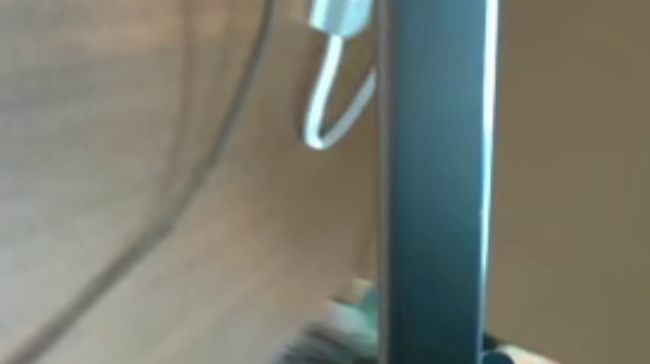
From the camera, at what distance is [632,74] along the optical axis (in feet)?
2.705

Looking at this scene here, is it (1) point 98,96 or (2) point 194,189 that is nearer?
(1) point 98,96

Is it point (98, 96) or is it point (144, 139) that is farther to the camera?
point (144, 139)

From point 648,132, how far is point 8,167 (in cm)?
71.5

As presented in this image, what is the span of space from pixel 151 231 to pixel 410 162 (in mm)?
400

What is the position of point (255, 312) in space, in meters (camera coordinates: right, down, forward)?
(-0.057, 0.112, 0.692)

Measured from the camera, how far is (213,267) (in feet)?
1.821

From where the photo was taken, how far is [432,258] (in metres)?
0.061

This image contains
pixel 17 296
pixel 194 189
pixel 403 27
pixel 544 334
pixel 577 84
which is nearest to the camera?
pixel 403 27

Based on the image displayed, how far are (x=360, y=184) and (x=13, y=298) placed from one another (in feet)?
1.664

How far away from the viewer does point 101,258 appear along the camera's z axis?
408 millimetres

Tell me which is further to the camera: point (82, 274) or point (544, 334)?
point (544, 334)

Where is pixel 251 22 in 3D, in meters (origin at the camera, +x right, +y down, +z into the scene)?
(-0.040, -0.090, 0.440)

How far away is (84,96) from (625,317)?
767 millimetres

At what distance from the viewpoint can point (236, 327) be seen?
65.9cm

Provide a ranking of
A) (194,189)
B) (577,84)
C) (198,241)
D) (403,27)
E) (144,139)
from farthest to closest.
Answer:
1. (577,84)
2. (198,241)
3. (194,189)
4. (144,139)
5. (403,27)

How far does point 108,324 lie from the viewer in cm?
44.8

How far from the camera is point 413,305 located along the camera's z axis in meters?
0.062

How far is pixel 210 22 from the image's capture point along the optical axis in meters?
0.399

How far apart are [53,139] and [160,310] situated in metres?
0.202

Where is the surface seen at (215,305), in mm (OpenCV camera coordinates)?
(-78, 90, 596)

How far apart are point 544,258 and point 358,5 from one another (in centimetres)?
53.6

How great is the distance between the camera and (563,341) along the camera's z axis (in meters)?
0.955
